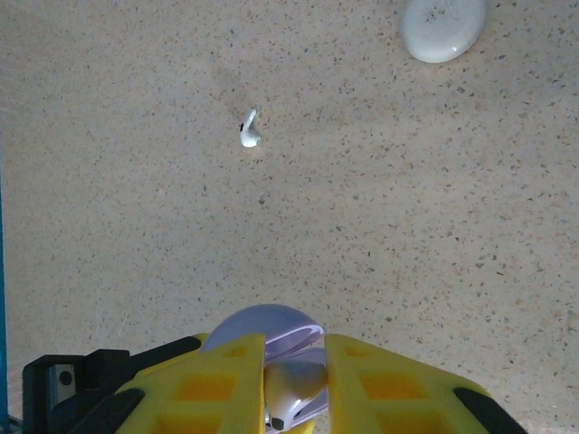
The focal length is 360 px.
Pick whichever of the whitish earbud at column 292, row 382 and the tiny white earbud at column 250, row 136 is closer to the fingertips.
(1) the tiny white earbud (2) the whitish earbud
Answer:
2
